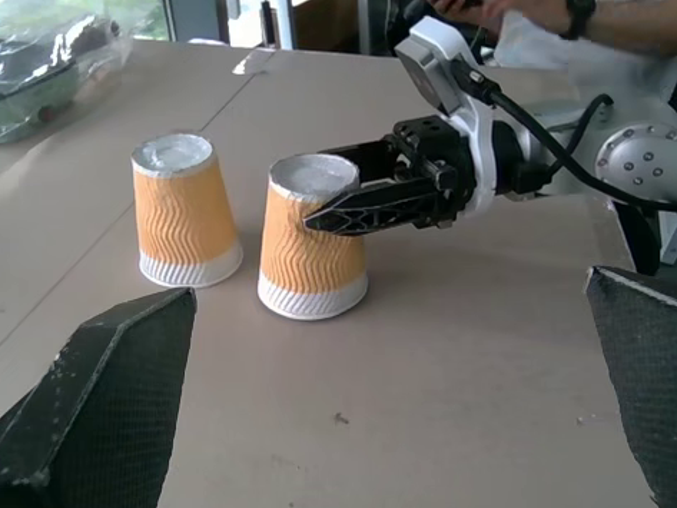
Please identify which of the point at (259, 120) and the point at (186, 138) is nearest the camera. The point at (186, 138).
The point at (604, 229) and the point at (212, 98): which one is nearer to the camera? The point at (604, 229).
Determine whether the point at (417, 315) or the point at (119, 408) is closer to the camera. The point at (119, 408).
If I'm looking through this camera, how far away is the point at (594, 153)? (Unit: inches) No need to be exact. Roughly 14 in.
